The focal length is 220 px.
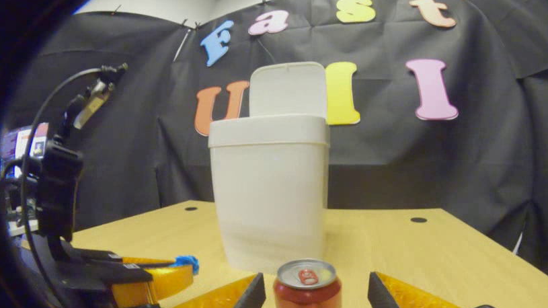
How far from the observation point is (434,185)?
591 millimetres

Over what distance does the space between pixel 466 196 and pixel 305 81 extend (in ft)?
2.292

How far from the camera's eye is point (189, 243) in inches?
18.12

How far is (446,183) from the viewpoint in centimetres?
56.7

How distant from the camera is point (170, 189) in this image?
113.3cm

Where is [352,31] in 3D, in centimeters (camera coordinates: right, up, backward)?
(30.9, 65.5, -78.9)

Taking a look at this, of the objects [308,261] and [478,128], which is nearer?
[308,261]

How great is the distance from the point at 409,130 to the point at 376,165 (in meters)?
0.189

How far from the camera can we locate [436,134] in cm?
59.1

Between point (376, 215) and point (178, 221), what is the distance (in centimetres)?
66.2

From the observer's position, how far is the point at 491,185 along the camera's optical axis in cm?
46.5

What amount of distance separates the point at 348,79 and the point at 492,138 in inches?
24.28

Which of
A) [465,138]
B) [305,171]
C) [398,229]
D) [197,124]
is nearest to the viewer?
[305,171]

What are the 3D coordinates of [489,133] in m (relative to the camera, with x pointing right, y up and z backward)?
(0.747, 0.128, -0.477)

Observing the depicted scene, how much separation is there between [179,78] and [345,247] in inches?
54.09

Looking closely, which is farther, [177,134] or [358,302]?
[177,134]

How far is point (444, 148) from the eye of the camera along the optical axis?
22.67 inches

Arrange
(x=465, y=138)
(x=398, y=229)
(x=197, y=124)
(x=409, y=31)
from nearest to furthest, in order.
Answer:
1. (x=398, y=229)
2. (x=465, y=138)
3. (x=409, y=31)
4. (x=197, y=124)

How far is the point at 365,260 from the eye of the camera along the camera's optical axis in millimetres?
326

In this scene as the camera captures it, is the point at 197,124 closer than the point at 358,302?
No

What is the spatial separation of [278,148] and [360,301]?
275 mm

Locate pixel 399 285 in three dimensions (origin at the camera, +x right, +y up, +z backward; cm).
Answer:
(7.3, -9.0, -9.1)

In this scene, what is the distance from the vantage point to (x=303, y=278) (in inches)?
6.22
